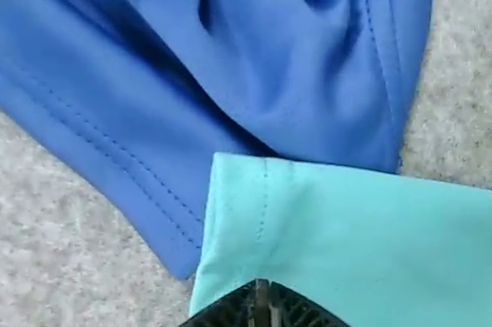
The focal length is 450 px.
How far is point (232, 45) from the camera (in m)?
0.115
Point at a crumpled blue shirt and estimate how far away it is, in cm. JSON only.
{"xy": [277, 71], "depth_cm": 11.1}
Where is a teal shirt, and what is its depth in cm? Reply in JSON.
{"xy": [426, 281], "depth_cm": 13.3}
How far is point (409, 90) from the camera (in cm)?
12.8
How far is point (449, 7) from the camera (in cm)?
13.9
